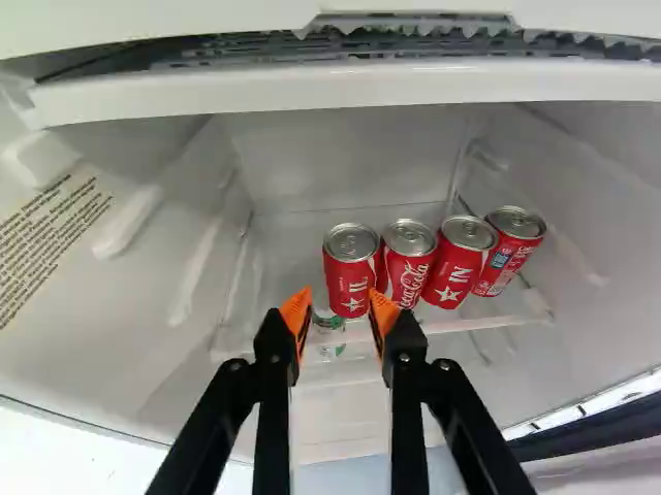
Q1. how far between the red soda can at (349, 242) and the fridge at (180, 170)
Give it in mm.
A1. 173 millimetres

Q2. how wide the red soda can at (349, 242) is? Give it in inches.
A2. 1.9 inches

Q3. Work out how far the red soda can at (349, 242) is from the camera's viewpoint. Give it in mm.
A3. 236 millimetres

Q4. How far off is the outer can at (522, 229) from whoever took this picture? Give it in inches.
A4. 9.6 inches

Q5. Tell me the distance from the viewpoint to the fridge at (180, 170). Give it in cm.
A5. 23.1 centimetres

